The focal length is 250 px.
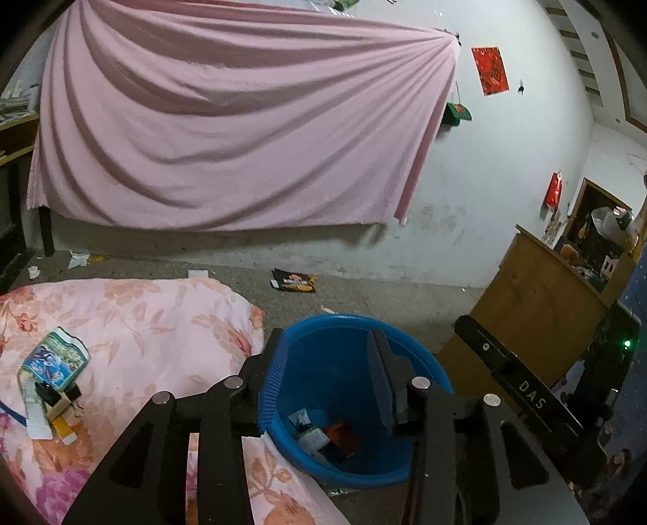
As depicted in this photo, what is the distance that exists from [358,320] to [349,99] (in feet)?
2.85

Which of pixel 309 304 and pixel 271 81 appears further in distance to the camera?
pixel 309 304

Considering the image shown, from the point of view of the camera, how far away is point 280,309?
1011mm

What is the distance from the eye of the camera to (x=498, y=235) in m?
1.67

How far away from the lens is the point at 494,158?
122.0 cm

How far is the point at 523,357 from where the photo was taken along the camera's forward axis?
499 mm

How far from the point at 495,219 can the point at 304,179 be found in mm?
1522

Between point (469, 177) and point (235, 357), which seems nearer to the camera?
point (235, 357)

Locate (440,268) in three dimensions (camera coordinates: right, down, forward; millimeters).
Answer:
(826, -28, 1634)

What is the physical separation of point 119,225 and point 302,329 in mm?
879

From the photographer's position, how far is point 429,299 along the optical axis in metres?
1.51

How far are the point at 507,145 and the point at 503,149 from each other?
0.195 ft

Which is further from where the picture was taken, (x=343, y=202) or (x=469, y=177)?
(x=469, y=177)

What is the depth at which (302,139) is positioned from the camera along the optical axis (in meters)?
0.85

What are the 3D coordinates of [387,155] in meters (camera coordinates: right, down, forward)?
(0.273, -0.505, 0.964)

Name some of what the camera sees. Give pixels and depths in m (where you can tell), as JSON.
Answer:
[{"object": "wrappers", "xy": [324, 436]}, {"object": "pink sheet", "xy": [227, 133], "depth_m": 0.743}, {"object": "blue bucket", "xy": [429, 376]}, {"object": "floral bedspread", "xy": [154, 323], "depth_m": 0.206}]

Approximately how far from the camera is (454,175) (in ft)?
3.97

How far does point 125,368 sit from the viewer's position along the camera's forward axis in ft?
0.52
